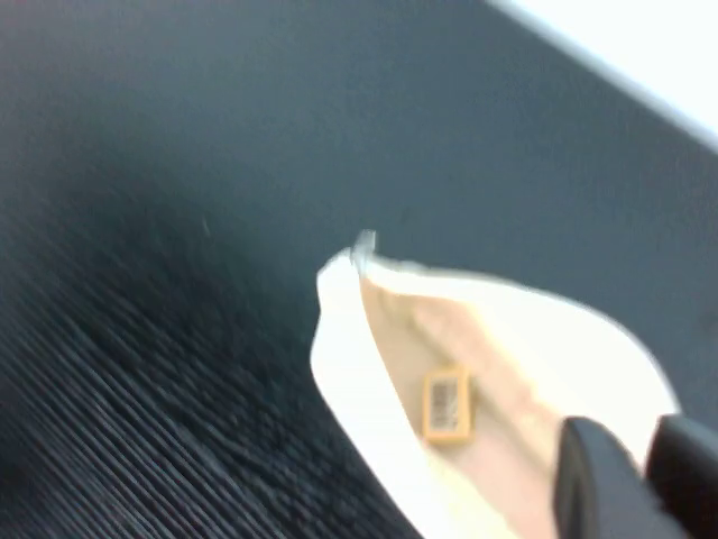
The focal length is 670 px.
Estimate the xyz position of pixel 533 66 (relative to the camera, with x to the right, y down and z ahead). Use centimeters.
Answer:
(10.0, -11.5, 37.1)

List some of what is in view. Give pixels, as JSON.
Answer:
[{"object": "eraser", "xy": [445, 402]}]

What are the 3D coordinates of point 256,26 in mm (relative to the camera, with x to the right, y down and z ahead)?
(-52, -140, 379)

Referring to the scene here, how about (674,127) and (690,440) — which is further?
(674,127)

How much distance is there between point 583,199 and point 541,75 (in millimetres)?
78

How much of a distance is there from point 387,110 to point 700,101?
169 millimetres

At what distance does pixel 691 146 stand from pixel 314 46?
0.21m

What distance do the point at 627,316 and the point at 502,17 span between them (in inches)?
7.11

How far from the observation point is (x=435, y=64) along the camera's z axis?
0.37 meters

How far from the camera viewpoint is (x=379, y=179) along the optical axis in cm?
34.3

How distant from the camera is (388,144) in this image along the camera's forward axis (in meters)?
0.35

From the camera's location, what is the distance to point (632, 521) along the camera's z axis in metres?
0.08

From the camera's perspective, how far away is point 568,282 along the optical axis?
32.1cm

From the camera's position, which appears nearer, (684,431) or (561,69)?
(684,431)

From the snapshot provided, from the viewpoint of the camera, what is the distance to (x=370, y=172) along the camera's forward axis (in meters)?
0.34

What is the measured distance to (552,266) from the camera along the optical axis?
1.061 ft

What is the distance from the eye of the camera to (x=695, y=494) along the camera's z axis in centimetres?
10.2
